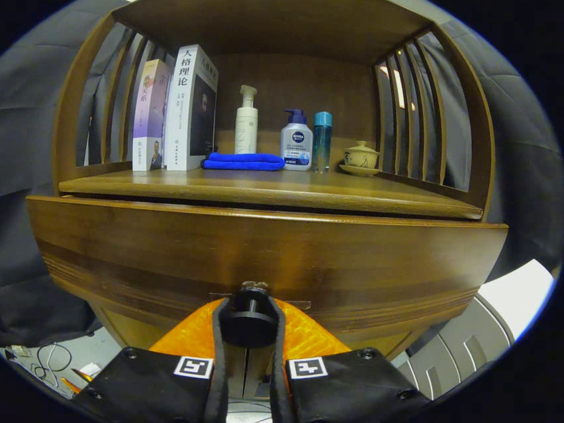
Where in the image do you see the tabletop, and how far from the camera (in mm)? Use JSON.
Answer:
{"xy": [262, 190], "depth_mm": 179}

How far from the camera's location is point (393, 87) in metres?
0.360

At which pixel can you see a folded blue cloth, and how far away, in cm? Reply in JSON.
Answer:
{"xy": [244, 161], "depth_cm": 34.9}

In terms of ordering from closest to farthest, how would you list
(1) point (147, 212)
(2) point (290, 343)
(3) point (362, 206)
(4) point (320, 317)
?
(2) point (290, 343) < (1) point (147, 212) < (4) point (320, 317) < (3) point (362, 206)

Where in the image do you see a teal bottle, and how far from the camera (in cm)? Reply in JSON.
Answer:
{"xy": [323, 140], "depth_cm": 40.8}

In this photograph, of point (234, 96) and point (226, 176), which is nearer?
point (226, 176)

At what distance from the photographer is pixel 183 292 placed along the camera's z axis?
150 millimetres

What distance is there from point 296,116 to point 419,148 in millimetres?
245

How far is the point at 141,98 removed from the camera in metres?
0.255

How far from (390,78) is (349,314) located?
1.743 ft

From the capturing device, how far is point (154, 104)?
0.891 ft

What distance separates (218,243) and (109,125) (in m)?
0.320

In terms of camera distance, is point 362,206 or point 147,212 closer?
point 147,212

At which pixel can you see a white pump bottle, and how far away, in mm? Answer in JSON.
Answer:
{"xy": [247, 123], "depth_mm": 382}

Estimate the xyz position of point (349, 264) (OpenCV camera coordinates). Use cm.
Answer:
(4.9, 4.2, 14.5)

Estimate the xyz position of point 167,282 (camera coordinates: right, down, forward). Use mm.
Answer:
(-90, 65, 147)

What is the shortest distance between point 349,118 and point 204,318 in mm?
551

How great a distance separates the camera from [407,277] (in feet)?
0.495

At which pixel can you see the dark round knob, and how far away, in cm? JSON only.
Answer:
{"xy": [249, 325], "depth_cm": 10.5}

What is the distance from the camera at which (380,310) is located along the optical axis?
0.159m

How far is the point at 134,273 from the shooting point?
0.145 metres

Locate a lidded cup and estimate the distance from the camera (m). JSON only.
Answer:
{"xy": [360, 157], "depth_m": 0.416}

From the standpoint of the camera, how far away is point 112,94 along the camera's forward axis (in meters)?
0.225
